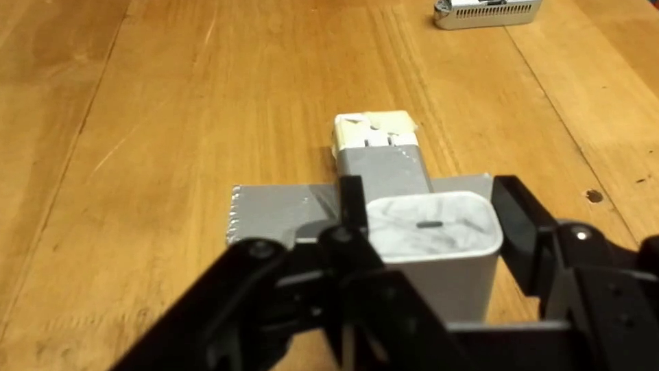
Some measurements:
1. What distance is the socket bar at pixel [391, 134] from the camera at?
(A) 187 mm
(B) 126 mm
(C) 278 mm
(C) 278 mm
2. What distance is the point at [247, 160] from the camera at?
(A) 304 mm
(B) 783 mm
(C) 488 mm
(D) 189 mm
(A) 304 mm
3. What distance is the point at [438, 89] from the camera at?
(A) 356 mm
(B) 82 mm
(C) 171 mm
(A) 356 mm
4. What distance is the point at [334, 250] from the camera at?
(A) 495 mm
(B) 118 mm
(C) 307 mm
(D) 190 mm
(B) 118 mm
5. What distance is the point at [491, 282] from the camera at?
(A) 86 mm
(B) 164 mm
(B) 164 mm
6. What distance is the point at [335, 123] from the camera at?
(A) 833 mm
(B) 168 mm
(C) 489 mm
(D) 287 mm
(D) 287 mm
